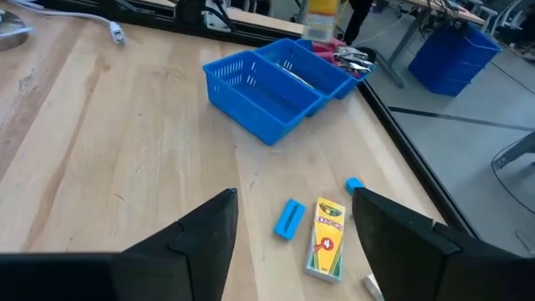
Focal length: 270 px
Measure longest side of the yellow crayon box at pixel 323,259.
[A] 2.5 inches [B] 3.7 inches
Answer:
[B]
